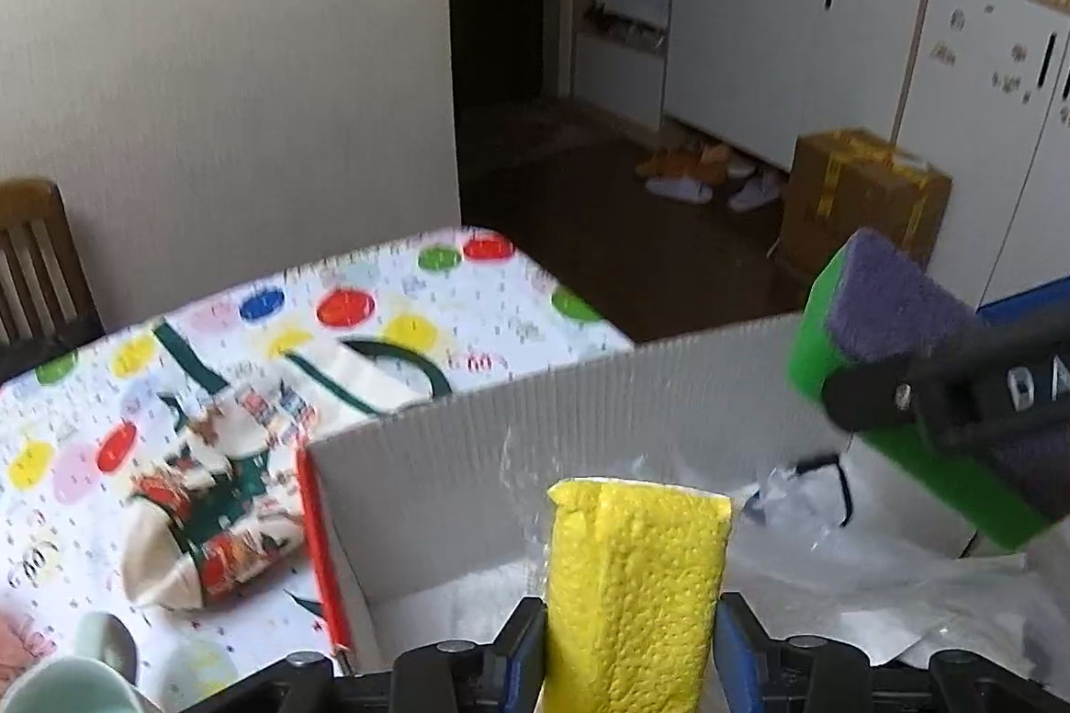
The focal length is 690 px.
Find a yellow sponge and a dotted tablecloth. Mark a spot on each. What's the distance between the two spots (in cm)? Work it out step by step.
Yellow sponge: at (634, 627), depth ≈ 12.7 cm
Dotted tablecloth: at (289, 314), depth ≈ 43.6 cm
Offset across the image ≈ 27.1 cm
Depth offset = 43.6 - 12.7 = 30.9 cm
Distance = √(offset across the image² + depth offset²) = √(27.1² + 30.9²) = 41.1 cm
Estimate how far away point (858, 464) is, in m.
0.36
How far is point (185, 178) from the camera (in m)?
0.87
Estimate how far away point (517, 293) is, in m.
0.47
